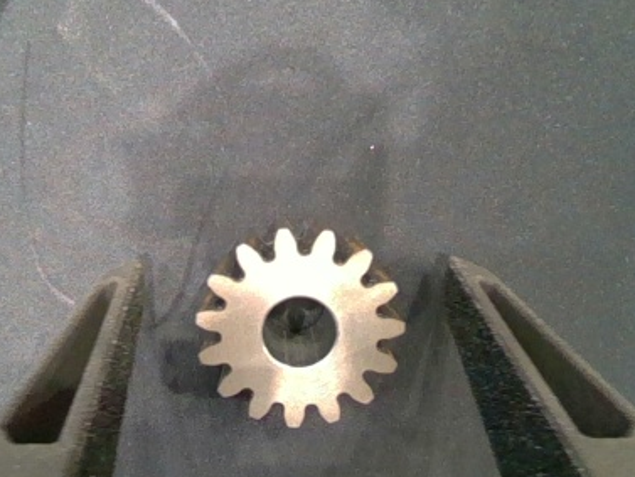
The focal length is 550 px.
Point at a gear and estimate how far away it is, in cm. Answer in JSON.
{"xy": [300, 326], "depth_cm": 12.4}
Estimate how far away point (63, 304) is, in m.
0.139
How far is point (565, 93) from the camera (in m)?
0.121
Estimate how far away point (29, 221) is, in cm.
13.4
